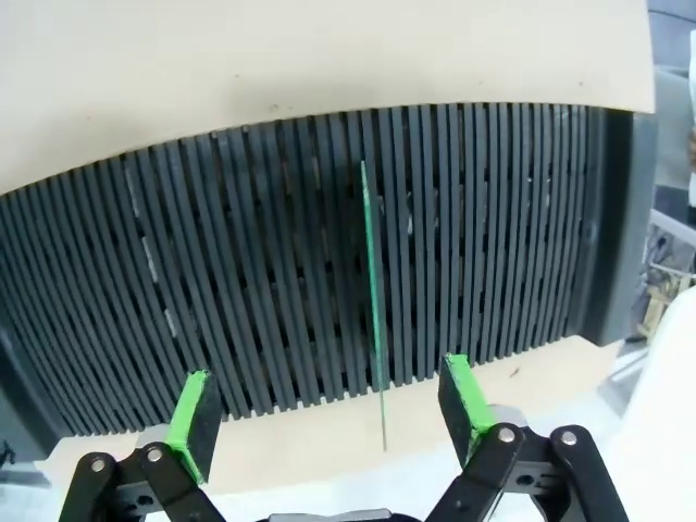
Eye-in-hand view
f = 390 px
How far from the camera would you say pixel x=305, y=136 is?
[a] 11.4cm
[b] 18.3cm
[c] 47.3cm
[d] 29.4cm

[b]

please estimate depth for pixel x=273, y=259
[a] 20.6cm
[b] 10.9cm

[a]

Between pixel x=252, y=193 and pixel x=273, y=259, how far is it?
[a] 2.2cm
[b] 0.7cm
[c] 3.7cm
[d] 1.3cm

[c]

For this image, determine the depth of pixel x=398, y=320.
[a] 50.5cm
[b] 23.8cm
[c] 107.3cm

[b]

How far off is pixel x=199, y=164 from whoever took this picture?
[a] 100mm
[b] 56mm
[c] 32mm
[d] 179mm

[d]

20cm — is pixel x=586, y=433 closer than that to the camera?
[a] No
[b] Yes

[b]

